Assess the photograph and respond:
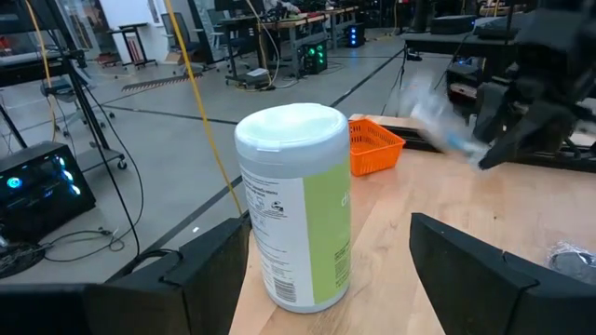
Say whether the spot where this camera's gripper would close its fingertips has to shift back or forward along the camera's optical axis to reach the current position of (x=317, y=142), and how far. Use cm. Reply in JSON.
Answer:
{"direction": "forward", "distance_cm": 13.5}

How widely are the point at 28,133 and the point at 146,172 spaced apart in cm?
201.1

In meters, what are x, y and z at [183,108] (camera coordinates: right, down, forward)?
(-1.517, -0.810, 3.916)

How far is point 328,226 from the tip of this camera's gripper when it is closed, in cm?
18.2

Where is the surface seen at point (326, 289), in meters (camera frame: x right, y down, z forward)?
(0.028, 0.131, 0.330)

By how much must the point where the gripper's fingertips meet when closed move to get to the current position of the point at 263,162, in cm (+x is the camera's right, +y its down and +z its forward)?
(-4.1, -2.6, 14.0)

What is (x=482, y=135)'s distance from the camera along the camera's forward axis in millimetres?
309

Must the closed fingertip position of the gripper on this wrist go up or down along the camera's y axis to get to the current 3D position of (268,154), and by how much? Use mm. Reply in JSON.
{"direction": "up", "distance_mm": 32}

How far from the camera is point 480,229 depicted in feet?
1.421

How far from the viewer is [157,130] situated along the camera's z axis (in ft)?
10.919

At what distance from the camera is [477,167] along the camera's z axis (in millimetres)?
305

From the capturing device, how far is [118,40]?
6.212 meters

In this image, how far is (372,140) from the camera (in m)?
0.674

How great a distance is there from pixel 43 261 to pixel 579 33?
7.571 ft

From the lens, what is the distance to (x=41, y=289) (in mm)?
36

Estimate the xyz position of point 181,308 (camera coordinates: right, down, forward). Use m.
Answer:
(-0.023, 0.027, 0.058)

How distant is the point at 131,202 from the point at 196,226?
0.653 m

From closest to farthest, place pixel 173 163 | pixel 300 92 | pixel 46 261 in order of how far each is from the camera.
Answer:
1. pixel 46 261
2. pixel 173 163
3. pixel 300 92

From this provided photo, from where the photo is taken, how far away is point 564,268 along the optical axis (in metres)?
0.362

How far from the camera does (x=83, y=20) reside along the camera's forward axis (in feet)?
18.220

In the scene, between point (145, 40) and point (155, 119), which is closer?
point (155, 119)

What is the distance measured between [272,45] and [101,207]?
11.149 feet

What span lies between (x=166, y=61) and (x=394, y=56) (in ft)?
14.808

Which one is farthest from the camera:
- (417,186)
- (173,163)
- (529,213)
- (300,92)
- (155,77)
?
(155,77)

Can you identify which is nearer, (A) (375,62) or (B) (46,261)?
(B) (46,261)

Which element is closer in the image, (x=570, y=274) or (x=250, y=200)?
(x=250, y=200)

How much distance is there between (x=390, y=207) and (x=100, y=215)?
216.4 cm
